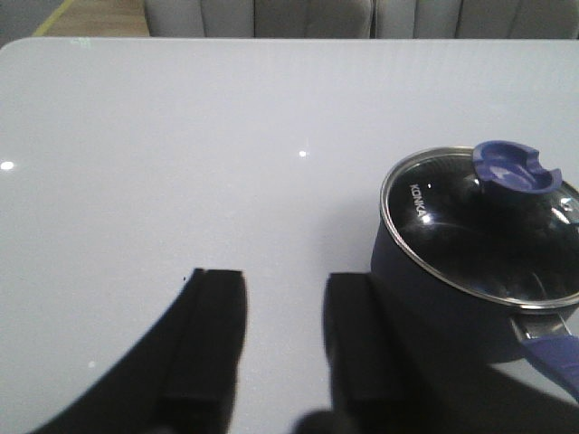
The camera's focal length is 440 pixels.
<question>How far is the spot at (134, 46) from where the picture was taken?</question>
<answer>751 millimetres</answer>
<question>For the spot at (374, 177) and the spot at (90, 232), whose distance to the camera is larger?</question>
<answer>The spot at (374, 177)</answer>
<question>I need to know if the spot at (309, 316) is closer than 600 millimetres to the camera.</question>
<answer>Yes</answer>
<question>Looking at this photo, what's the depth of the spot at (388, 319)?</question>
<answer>98 millimetres</answer>
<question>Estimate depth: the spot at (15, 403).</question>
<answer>319 millimetres</answer>
